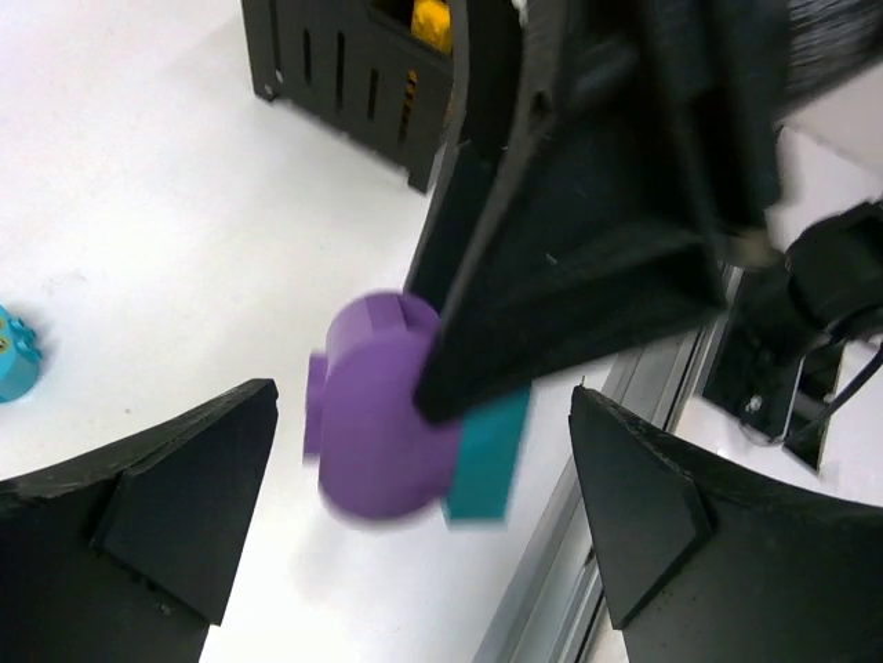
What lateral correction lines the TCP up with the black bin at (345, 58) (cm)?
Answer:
7.0 centimeters left, roughly.
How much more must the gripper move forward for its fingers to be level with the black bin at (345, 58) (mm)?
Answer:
It's 339 millimeters.
